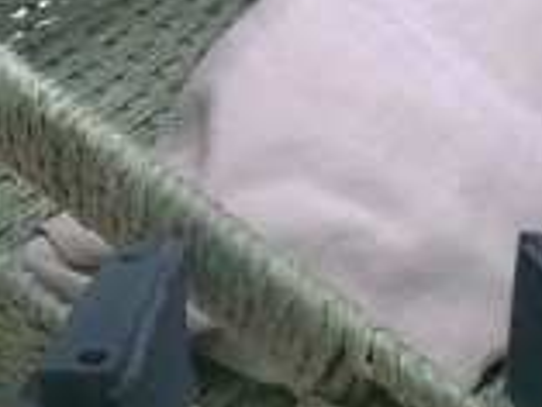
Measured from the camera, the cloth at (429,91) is 24 cm away.
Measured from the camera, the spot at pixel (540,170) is 25 cm away.
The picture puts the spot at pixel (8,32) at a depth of 27 cm.
